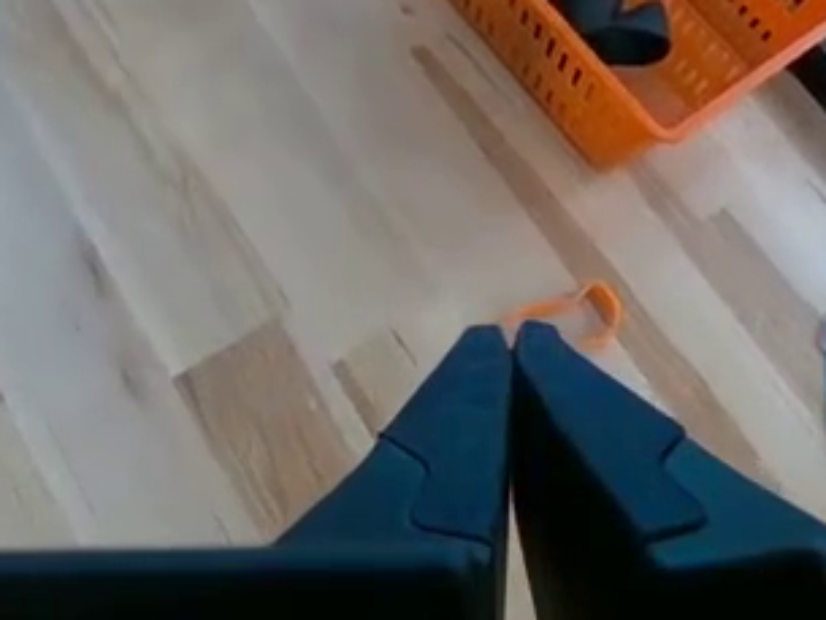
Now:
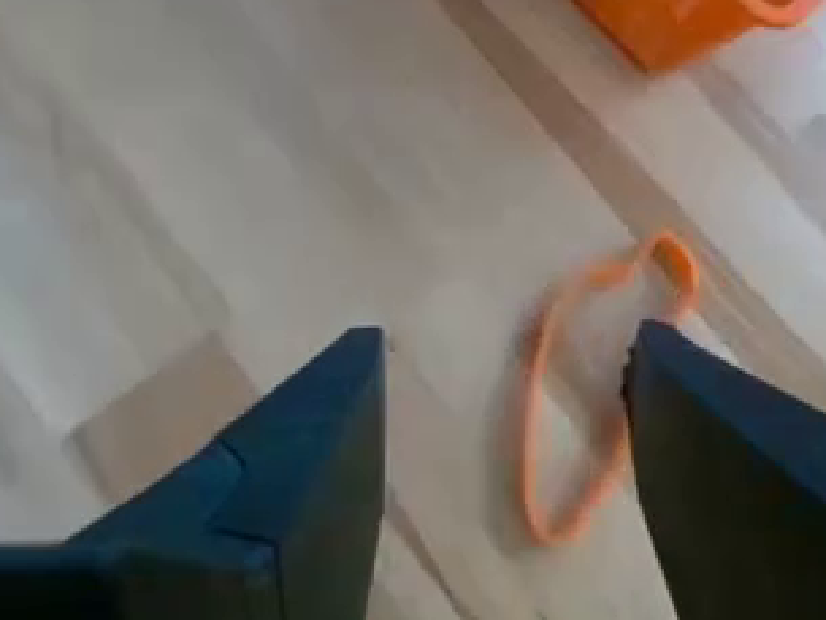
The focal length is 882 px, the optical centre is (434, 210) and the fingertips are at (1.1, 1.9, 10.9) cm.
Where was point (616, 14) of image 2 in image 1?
[574, 127]
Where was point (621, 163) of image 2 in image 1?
[571, 231]
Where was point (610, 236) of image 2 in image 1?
[559, 281]
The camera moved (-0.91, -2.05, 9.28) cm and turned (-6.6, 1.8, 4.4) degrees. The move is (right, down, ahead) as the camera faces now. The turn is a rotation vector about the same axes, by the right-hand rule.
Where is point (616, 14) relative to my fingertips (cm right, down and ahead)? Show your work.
In image 1: (574, 127)
Lens distortion: small
With the camera's turn undone = (574, 127) rotated by (6.6, -1.8, -4.4) degrees = (537, 14)
Parallax in x = 537 - 616 = -79 px
Pixels from centre = 537 - 434 = 103 px
Depth = (focal length × move right - pixels from centre × move ahead) / parallax = (882 × (-0.91) - 103 × 9.28) / (-79) = (-802.62 - 955.84) / (-79) = -1758.46 / (-79) = 22.3 cm
Right of the camera = (x - centre x) × depth / focal length = (616 - 434) × 22.3 / 882 = 4.6 cm
Down from the camera = (y - centre y) × depth / focal length = (14 - 210) × 22.3 / 882 = -5.0 cm
Offset = (right, down, depth) - fingertips = (4.6, -5.0, 22.3) - (1.1, 1.9, 10.9) = (3.5, -6.9, 11.4) cm
Would closing now pinch that exact spot? no
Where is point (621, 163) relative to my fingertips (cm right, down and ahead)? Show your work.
In image 1: (571, 231)
Lens distortion: small
With the camera's turn undone = (571, 231) rotated by (6.6, -1.8, -4.4) degrees = (541, 120)
Parallax in x = 541 - 621 = -80 px
Pixels from centre = 541 - 434 = 107 px
Depth = (focal length × move right - pixels from centre × move ahead) / parallax = (882 × (-0.91) - 107 × 9.28) / (-80) = (-802.62 - 992.96) / (-80) = -1795.58 / (-80) = 22.4 cm
Right of the camera = (x - centre x) × depth / focal length = (621 - 434) × 22.4 / 882 = 4.7 cm
Down from the camera = (y - centre y) × depth / focal length = (163 - 210) × 22.4 / 882 = -1.2 cm
Offset = (right, down, depth) - fingertips = (4.7, -1.2, 22.4) - (1.1, 1.9, 10.9) = (3.6, -3.1, 11.5) cm
Would closing now pinch that exact spot? no
